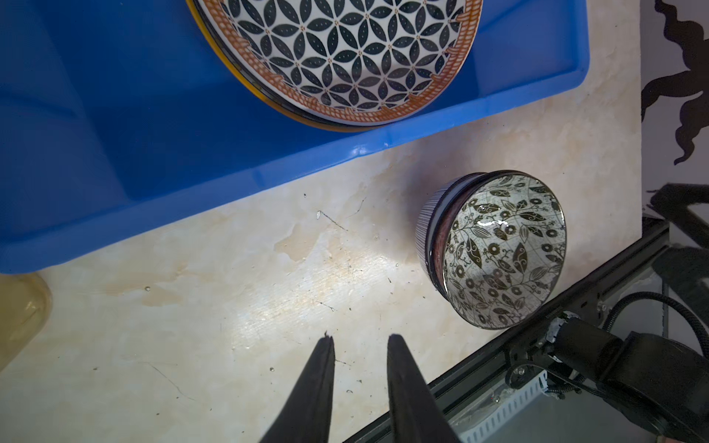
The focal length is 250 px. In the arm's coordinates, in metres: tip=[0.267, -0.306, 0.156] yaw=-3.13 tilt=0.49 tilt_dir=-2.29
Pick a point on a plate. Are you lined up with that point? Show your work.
Plate: pixel (353, 62)
Going straight down, the gripper lands at: (301, 253)
Gap right in the picture: about 0.039 m
Gap up in the picture: about 0.151 m
Picture right, in the arm's axes = (cos(yaw), sin(yaw)) = (cos(-3.13), sin(-3.13)) = (-1.000, -0.012)
Picture up, in the arm's axes = (-sin(yaw), cos(yaw)) = (0.012, -1.000)
Move = gap right * picture right + gap up * picture up = 0.039 * (-1.000, -0.012) + 0.151 * (0.012, -1.000) = (-0.037, -0.151) m
Target = tip + move = (0.267, -0.306) + (-0.037, -0.151) = (0.230, -0.457) m
Distance to move = sqrt((-0.037)^2 + (-0.151)^2) = 0.155 m
Lined up (within 0.02 m)? 0.155 >= 0.02, so no
